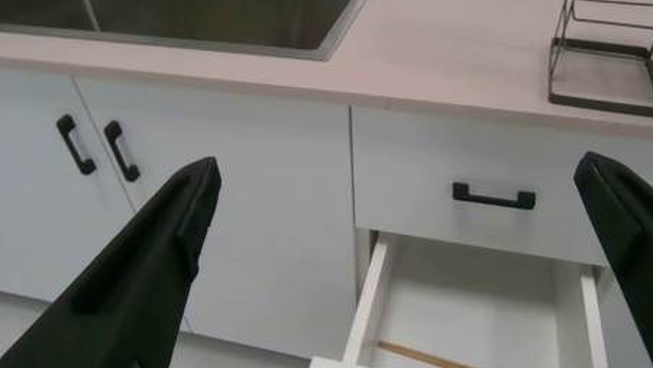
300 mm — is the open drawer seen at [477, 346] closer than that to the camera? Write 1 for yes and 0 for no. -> 0
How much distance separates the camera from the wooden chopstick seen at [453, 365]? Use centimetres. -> Maybe 71 cm.
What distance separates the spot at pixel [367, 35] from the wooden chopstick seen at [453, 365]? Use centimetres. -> 50 cm
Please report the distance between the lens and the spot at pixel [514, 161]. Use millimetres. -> 555 mm.
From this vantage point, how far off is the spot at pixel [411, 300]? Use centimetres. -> Maybe 80 cm.
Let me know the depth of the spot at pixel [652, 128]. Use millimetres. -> About 465 mm from the camera.
